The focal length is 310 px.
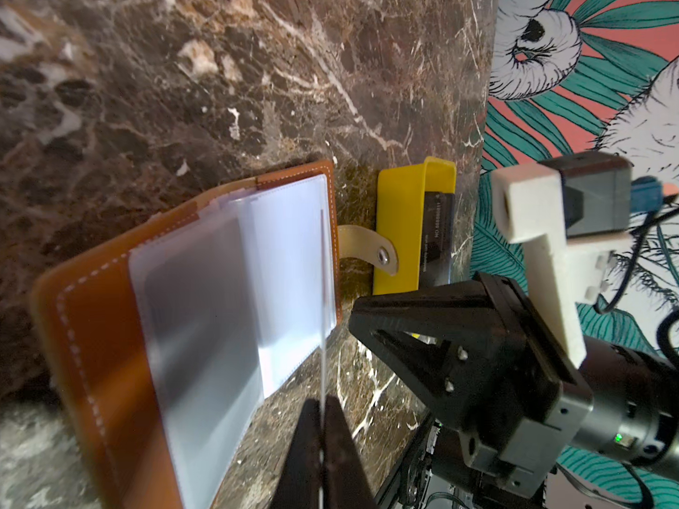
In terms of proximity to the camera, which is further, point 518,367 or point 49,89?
point 518,367

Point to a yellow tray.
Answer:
(398, 236)

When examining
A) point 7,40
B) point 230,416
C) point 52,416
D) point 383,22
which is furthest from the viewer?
point 383,22

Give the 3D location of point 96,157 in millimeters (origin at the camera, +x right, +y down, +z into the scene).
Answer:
(-75, -28, 89)

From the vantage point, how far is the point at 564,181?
0.451 ft

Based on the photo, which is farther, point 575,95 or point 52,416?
point 575,95

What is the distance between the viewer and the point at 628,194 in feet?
0.448

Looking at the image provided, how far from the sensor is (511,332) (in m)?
0.166

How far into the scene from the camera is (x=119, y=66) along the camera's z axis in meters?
0.091

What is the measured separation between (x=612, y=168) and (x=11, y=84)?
0.205 metres

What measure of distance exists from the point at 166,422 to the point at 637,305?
762 millimetres

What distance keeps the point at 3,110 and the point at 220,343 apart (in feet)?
0.287

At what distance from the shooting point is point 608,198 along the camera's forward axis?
0.138 m

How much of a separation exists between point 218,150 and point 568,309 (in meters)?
0.170

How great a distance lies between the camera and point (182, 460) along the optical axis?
0.095 m

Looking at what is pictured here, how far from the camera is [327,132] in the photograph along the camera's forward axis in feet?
0.613

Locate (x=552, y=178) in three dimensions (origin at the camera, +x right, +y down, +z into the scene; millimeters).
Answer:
(90, -31, 138)

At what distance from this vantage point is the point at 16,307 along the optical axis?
7.9 cm
